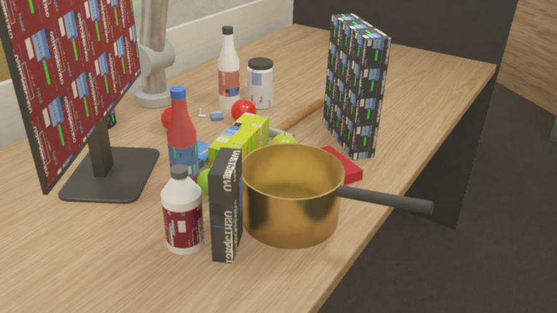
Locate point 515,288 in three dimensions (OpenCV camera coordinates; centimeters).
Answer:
(92.3, 51.4, 188.8)

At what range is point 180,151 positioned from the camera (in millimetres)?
978

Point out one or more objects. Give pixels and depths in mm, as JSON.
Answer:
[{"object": "pot", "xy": [302, 181], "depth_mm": 1043}, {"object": "monitor", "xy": [76, 93], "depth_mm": 878}, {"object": "box", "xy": [355, 84], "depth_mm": 1102}, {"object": "plug", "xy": [216, 116], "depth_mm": 1331}]

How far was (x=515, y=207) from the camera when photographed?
2349 millimetres

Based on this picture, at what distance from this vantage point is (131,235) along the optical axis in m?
0.917

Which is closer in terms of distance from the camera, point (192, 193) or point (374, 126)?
point (192, 193)

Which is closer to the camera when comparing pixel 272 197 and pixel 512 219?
pixel 272 197

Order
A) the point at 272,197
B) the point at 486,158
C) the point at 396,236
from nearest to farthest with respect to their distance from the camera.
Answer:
the point at 272,197 < the point at 396,236 < the point at 486,158

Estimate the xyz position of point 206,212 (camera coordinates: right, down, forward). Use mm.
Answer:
(-147, 113, 985)

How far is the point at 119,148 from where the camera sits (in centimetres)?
117.6

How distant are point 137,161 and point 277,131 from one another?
354 millimetres

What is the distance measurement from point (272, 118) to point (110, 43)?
0.488 meters

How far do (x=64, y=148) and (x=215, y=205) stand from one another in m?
0.287

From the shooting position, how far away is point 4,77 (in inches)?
96.28

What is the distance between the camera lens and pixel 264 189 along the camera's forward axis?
1.039 meters

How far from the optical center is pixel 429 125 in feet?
4.419

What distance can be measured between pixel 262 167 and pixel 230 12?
105.9cm

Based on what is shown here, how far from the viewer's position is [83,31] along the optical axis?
89.9cm
